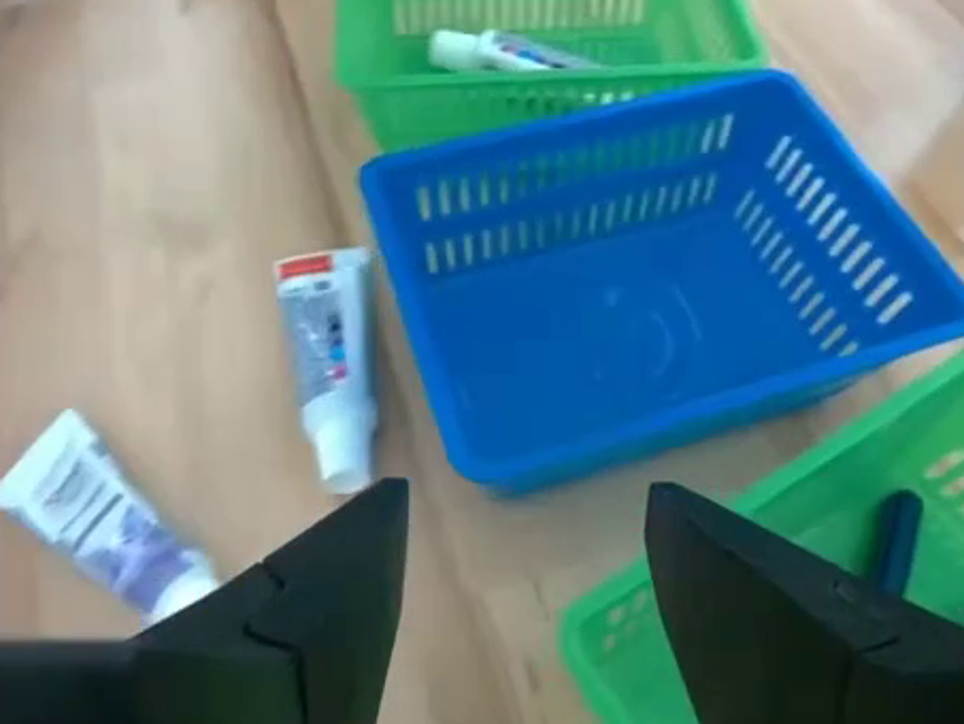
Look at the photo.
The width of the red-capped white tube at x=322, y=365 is 2.8 cm.
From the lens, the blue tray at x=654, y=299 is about 25.8 cm away.
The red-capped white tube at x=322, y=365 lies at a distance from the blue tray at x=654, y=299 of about 12.3 cm.
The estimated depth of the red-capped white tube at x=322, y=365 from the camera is 22.9 cm.
